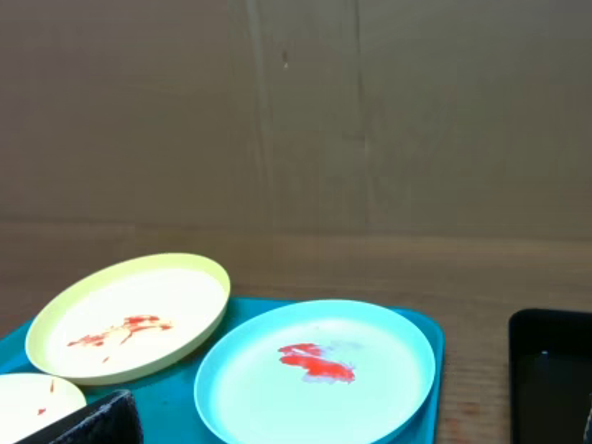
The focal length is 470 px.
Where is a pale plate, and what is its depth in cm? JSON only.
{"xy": [315, 378], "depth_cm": 37.8}
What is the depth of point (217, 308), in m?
0.453
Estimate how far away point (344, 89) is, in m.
0.593
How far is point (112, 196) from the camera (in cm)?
75.8
